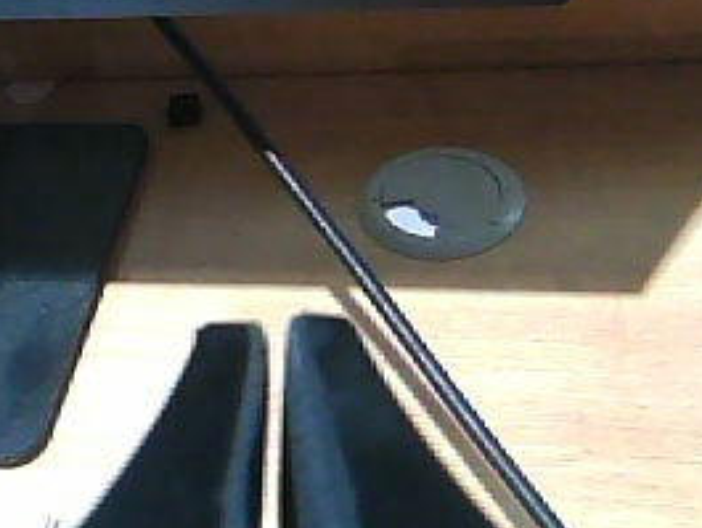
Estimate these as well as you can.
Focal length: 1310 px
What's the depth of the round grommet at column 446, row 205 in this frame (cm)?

around 54.5 cm

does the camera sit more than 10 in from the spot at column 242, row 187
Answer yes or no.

yes

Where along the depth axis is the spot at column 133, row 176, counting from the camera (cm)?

around 56.7 cm

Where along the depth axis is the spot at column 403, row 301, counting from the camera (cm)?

around 51.2 cm

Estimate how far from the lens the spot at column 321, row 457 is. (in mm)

around 95 mm

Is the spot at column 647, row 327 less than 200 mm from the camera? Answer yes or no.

no

